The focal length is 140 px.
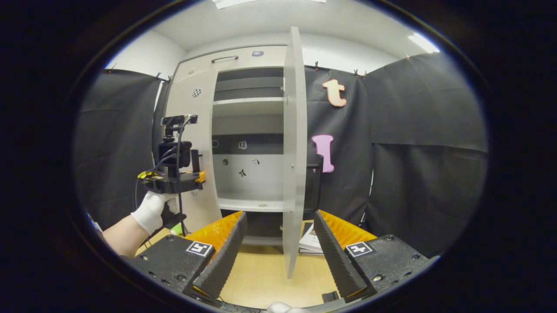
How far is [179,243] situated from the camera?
0.061 m

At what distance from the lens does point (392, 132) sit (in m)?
0.835

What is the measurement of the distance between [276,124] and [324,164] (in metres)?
0.510

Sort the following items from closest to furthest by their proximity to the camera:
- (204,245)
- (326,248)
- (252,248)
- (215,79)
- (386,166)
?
(204,245) → (326,248) → (215,79) → (252,248) → (386,166)

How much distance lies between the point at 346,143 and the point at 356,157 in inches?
5.99

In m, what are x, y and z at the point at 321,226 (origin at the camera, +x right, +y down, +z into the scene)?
(0.041, 0.073, 0.117)

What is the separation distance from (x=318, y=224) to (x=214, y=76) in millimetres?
586

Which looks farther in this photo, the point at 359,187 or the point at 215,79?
the point at 359,187

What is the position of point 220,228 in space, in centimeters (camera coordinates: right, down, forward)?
(-5.4, 7.2, 10.6)

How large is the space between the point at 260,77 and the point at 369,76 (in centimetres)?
103.4

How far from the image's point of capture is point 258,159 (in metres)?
0.792

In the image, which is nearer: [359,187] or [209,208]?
[209,208]

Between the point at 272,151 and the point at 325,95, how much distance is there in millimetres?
699

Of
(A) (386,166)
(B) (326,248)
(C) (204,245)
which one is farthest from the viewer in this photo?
(A) (386,166)

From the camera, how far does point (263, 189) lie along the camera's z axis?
2.669 feet

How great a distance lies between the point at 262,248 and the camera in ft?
1.896

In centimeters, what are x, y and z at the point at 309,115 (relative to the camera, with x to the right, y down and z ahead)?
(22.7, -37.7, 98.9)

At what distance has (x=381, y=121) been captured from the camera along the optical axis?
0.882 m

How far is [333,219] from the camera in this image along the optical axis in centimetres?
12.2

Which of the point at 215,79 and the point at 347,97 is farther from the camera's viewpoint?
the point at 347,97

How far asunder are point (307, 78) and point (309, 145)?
0.659m

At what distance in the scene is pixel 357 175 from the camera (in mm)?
1017

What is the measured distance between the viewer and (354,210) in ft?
3.449
